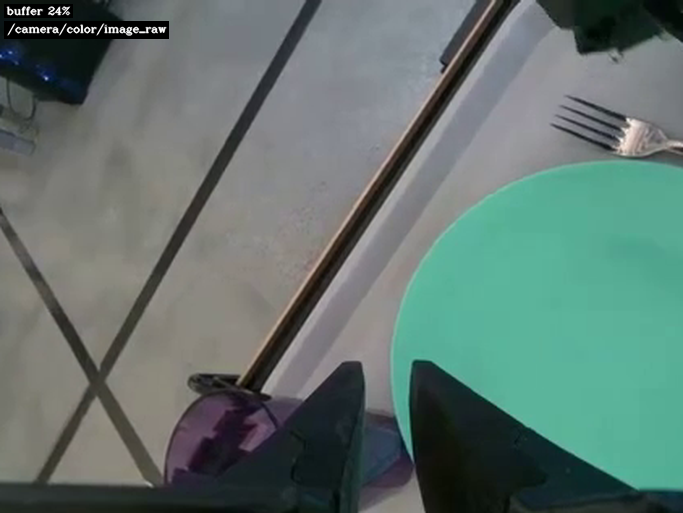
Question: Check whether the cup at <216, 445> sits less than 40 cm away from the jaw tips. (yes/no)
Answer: Yes.

